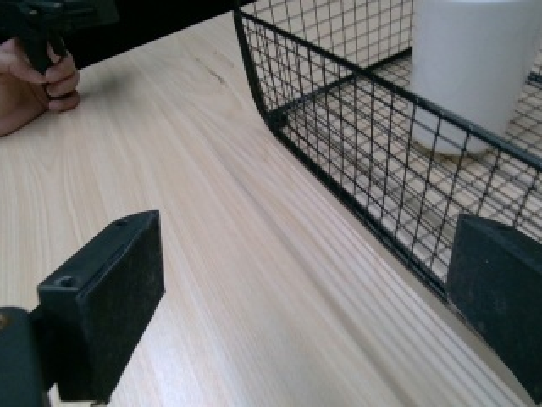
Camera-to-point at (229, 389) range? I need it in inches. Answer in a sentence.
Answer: From the viewpoint of this photo, the point at (229, 389) is 7.3 inches away.
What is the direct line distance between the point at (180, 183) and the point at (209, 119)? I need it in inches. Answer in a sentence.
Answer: The segment joining the point at (180, 183) and the point at (209, 119) has a length of 3.5 inches.
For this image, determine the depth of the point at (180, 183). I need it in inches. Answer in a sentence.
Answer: The depth at the point at (180, 183) is 11.8 inches.
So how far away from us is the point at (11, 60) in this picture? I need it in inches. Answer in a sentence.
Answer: The point at (11, 60) lies at roughly 13.9 inches from the camera.
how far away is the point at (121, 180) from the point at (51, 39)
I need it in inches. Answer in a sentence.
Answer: The real-world distance between the point at (51, 39) and the point at (121, 180) is approximately 6.6 inches.
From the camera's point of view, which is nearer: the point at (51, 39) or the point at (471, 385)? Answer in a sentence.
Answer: Of the two, the point at (51, 39) and the point at (471, 385), the one nearest the camera is the point at (471, 385).
